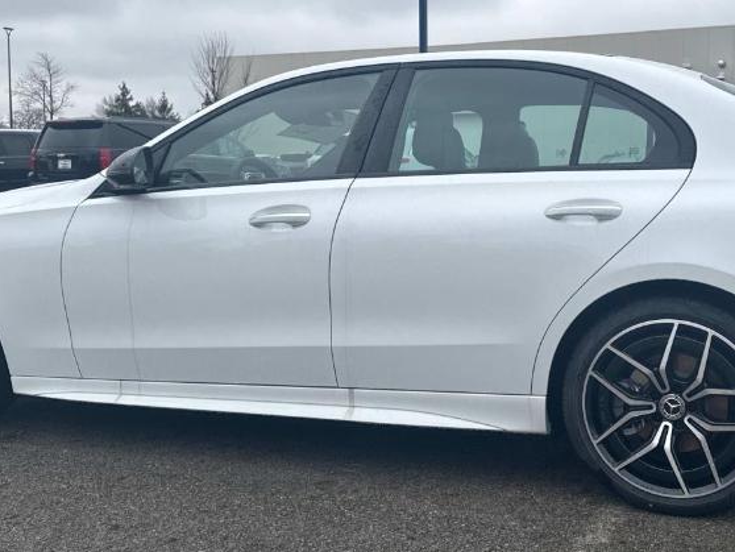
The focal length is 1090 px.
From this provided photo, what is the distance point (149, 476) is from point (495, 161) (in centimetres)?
177

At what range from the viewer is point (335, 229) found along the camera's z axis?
3.98 meters

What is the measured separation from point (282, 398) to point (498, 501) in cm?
93

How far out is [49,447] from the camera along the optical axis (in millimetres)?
4665

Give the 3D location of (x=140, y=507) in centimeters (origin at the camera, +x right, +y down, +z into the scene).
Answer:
(-78, 80, 385)

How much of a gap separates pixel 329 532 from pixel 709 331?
4.52 ft

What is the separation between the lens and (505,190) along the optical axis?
3737mm

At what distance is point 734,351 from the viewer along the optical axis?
3.38 metres

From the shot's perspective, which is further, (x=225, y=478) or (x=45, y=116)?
(x=45, y=116)

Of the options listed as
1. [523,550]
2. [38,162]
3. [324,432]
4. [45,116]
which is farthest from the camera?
[45,116]

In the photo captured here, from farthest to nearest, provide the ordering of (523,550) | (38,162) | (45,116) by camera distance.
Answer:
(45,116) → (38,162) → (523,550)

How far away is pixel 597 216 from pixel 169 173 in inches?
71.8

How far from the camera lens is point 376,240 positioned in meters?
3.90

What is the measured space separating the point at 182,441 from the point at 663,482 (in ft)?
6.88

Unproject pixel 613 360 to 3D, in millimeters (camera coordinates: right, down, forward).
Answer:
(813, 279, 3545)

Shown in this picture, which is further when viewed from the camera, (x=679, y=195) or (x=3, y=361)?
(x=3, y=361)

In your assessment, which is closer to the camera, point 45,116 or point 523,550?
point 523,550

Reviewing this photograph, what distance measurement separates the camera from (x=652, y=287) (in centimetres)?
350

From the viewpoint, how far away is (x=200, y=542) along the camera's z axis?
348 cm

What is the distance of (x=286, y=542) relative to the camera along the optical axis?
3.45 meters

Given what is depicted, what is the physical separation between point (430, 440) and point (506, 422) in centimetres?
90

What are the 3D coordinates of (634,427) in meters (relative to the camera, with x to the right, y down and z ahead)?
(0.89, 0.50, 3.56)

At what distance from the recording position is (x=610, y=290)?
11.5 feet
